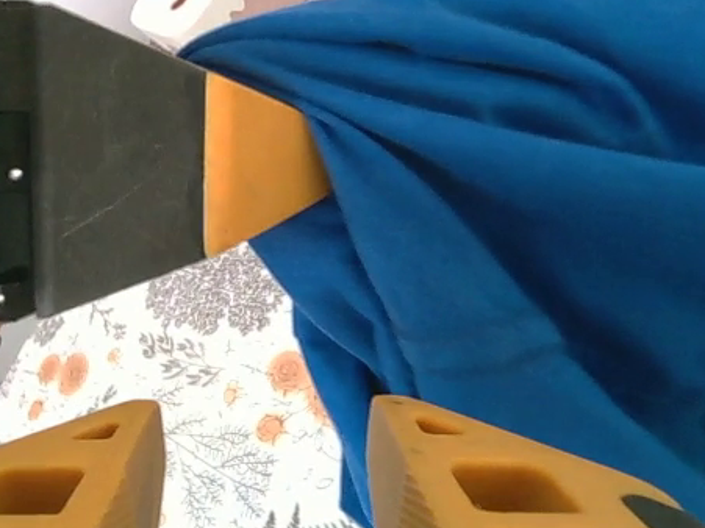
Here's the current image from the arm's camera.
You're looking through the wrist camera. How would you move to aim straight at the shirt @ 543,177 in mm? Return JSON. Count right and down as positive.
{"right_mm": 62, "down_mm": -17}

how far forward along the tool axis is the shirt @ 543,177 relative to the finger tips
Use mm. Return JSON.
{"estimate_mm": 57}

